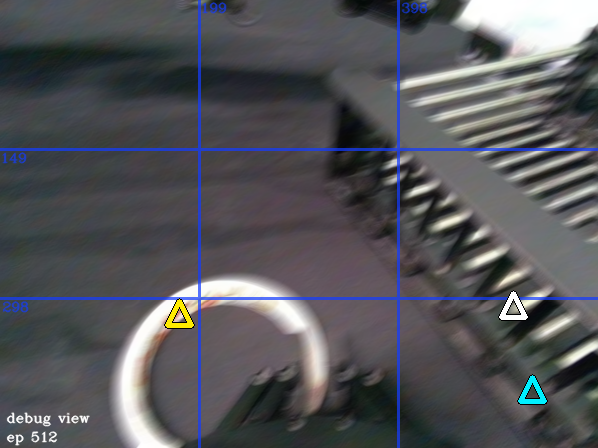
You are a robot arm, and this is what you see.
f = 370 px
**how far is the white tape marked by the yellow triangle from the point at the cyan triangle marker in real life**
about 168 millimetres

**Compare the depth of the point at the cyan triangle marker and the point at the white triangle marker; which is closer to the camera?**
the point at the cyan triangle marker

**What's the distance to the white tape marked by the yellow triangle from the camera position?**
about 188 millimetres

